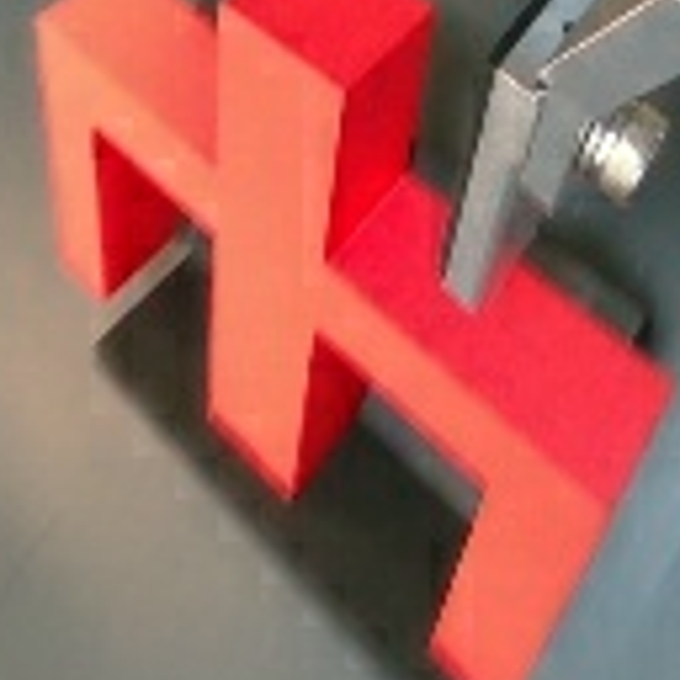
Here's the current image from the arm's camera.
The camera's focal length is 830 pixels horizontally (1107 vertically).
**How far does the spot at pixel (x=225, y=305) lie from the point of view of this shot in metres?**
0.200 metres.

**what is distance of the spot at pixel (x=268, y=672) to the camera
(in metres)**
0.258 metres.

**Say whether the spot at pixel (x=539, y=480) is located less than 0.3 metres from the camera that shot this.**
Yep.

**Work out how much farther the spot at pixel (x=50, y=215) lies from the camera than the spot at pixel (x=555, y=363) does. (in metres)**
0.123 metres.

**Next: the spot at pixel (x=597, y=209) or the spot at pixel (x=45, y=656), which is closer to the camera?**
The spot at pixel (x=597, y=209).

